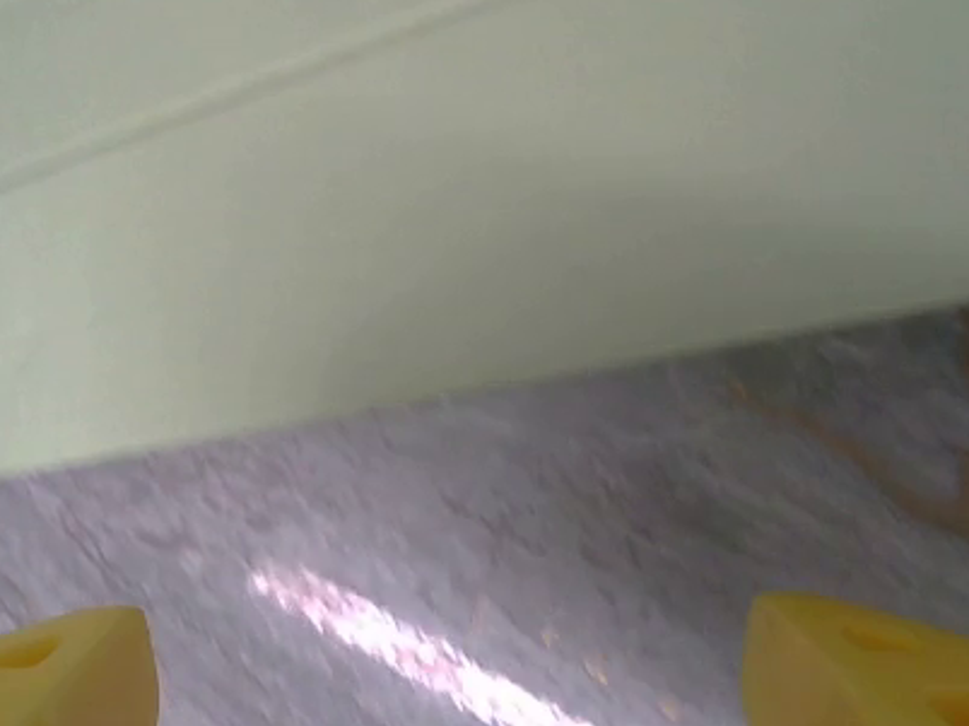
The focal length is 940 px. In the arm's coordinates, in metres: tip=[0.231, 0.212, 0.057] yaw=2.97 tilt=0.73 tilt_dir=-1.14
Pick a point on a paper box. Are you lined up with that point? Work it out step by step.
Paper box: pixel (345, 59)
Where the gripper would land if lowered straight down: (588, 575)
Gap right in the image ≈ -0.011 m
Gap up in the image ≈ 0.063 m
Image right, in the arm's axes = (cos(yaw), sin(yaw)) = (cos(2.97), sin(2.97)) = (-0.985, 0.171)
Image up, in the arm's axes = (-sin(yaw), cos(yaw)) = (-0.171, -0.985)
Move = gap right × image right + gap up × image up = -0.011 × (-0.985, 0.171) + 0.063 × (-0.171, -0.985) = (0.000, -0.064) m
Goal = tip + move = (0.231, 0.212) + (0.000, -0.064) = (0.231, 0.148) m
Length of the move = √(0.000² + (-0.064)²) = 0.064 m
Lined up (within 0.02 m)? 0.064 ≥ 0.02, so no
